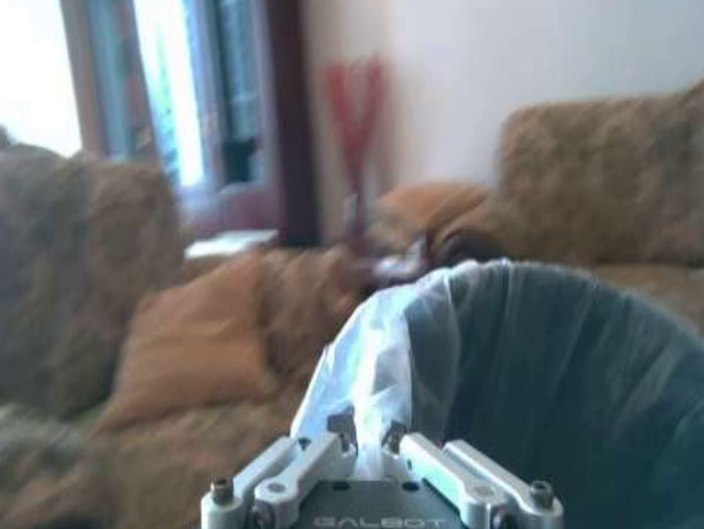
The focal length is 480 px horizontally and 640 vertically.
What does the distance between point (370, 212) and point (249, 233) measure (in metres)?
0.677

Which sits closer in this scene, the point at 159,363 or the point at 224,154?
the point at 159,363

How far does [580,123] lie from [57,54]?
3310 mm

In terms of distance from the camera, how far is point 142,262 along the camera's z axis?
1.521 m

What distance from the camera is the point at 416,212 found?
7.120 feet

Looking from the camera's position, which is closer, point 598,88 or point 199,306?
point 199,306

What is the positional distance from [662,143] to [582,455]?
79.49 inches

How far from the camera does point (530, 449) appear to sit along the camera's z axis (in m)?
0.296

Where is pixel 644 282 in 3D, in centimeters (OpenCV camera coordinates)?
(101.9, 4.8, 167.6)

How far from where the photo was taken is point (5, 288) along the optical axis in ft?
3.858

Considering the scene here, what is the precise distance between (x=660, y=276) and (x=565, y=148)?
1.808 ft

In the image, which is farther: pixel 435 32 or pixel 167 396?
pixel 435 32

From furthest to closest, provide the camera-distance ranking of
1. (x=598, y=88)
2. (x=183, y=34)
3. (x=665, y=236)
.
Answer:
(x=183, y=34) > (x=598, y=88) > (x=665, y=236)

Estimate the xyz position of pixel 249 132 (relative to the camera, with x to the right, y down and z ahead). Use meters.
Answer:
(-0.609, -0.582, 2.791)

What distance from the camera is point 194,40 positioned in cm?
279.7

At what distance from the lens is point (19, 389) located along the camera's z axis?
1172 millimetres

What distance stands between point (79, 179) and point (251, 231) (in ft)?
4.432

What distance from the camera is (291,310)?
140.5cm

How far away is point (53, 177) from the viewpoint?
4.362 ft

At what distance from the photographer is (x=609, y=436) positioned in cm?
27.4

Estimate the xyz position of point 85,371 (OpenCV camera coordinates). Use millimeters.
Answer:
(-756, 228, 1322)

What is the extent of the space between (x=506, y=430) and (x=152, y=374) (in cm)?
109.3

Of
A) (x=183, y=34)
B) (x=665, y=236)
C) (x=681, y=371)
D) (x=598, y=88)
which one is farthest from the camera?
(x=183, y=34)
